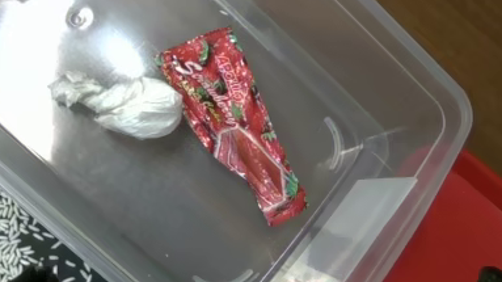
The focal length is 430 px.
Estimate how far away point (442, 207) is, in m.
0.331
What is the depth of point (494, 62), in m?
0.381
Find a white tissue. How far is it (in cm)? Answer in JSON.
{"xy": [135, 105], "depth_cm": 24.5}
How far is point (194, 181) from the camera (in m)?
0.281
